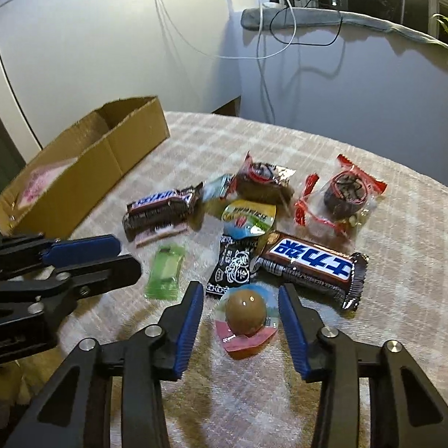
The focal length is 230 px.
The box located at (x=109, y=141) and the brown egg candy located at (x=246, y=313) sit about two hundred twenty-four millimetres from each other.
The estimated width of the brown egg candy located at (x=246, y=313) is twenty-four millimetres.
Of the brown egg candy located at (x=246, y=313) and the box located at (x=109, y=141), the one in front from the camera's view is the brown egg candy.
